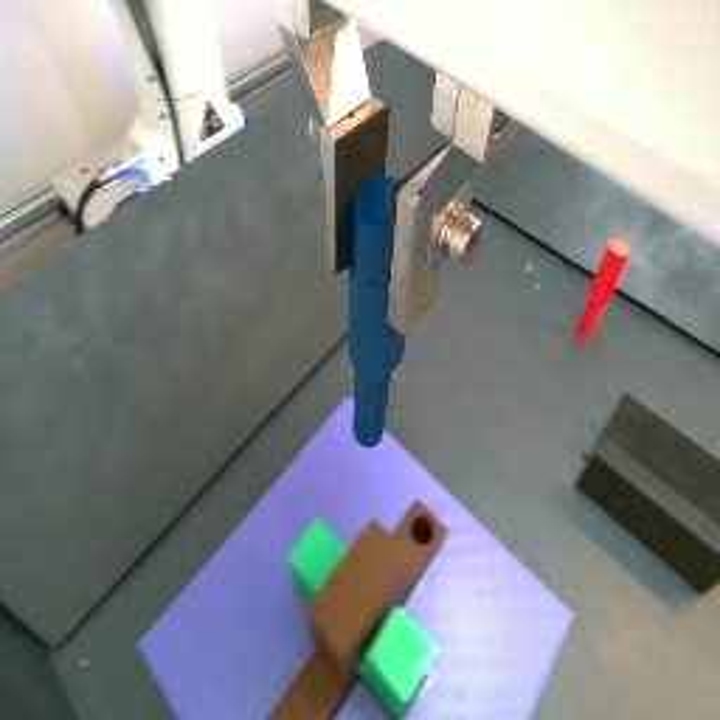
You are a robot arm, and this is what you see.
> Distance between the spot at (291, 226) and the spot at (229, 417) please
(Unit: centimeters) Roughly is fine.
17 cm.
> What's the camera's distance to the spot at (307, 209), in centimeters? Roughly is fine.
50 cm.
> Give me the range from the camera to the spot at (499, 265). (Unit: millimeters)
598 mm.
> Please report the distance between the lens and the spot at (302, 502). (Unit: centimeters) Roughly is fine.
37 cm.
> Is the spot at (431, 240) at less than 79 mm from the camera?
No.
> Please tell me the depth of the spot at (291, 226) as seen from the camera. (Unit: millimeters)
492 mm.
